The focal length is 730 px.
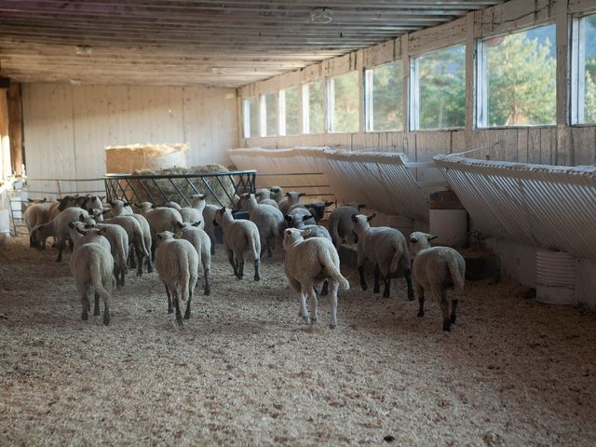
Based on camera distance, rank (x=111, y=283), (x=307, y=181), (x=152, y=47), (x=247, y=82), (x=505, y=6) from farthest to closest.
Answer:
(x=247, y=82) > (x=307, y=181) > (x=152, y=47) > (x=505, y=6) > (x=111, y=283)

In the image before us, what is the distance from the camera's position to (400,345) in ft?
18.8

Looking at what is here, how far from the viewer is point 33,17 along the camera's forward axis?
8430 mm

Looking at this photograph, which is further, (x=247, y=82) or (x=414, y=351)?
(x=247, y=82)

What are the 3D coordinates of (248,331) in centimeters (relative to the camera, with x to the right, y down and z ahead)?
(-43, 93, 632)

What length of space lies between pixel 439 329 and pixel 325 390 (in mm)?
1774

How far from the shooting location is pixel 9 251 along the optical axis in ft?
36.1

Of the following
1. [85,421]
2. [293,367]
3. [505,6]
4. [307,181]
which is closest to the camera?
[85,421]

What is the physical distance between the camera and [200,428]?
13.5 feet

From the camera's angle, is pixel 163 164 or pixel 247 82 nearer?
pixel 163 164

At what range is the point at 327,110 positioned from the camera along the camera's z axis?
14492 mm

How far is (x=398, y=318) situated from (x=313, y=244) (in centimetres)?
110

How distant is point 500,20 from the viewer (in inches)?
317

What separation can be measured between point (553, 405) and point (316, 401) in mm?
1432

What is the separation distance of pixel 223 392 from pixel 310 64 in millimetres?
11345

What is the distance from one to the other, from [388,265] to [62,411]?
147 inches

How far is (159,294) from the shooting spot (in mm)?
7906

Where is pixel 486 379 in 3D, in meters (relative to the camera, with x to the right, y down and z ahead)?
(1.26, 1.05, 4.88)

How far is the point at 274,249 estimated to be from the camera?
1084 centimetres

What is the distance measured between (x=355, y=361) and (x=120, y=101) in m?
16.3

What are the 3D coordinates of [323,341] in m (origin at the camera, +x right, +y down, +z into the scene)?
(0.21, 0.95, 5.90)

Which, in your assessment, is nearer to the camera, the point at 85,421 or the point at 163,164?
the point at 85,421

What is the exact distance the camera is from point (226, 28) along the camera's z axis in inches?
381
